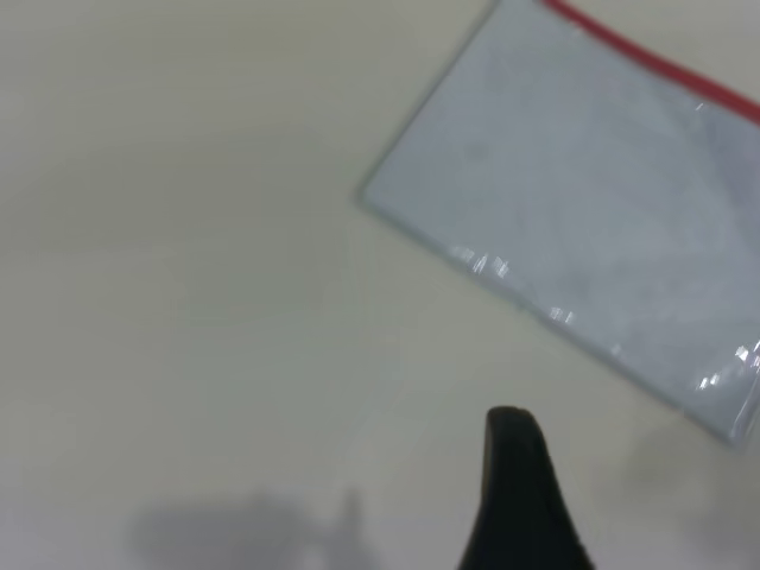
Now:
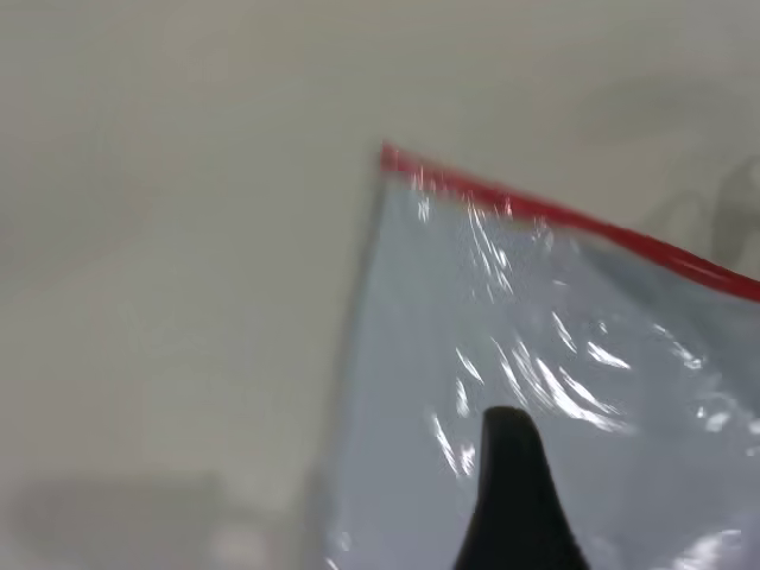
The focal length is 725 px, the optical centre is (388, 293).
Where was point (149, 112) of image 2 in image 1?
[383, 26]
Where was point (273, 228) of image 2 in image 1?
[455, 121]
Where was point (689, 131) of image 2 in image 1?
out of view
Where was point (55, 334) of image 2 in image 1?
[294, 161]
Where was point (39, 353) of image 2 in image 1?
[283, 171]
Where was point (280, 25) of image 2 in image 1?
out of view
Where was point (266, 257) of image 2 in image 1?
[446, 140]
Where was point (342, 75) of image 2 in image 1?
[530, 20]
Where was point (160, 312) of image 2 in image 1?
[365, 163]
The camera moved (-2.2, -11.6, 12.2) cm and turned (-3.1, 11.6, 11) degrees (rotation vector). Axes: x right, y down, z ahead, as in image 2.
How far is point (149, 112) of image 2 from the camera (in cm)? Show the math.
Same point in image 1: (383, 26)
Lens distortion: small
Corrected for the turn = (383, 26) rotated by (3.1, -11.6, -11) degrees = (175, -7)
Parallax in y = -7 − 112 = -119 px
Pixels from centre = -7 − 293 = -300 px
Depth = (focal length × move down − pixels from centre × move ahead) / parallax = (725 × (-11.6) − (-300) × 12.2) / (-119) = (-8410 − (-3660)) / (-119) = -4750 / (-119) = 39.9 cm
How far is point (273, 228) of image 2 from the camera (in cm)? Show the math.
Same point in image 1: (455, 121)
Lens distortion: small
Corrected for the turn = (455, 121) rotated by (3.1, -11.6, -11) degrees = (270, 82)
Parallax in y = 82 − 228 = -146 px
Pixels from centre = 82 − 293 = -211 px
Depth = (focal length × move down − pixels from centre × move ahead) / parallax = (725 × (-11.6) − (-211) × 12.2) / (-146) = (-8410 − (-2574.2)) / (-146) = -5835.8 / (-146) = 40.0 cm
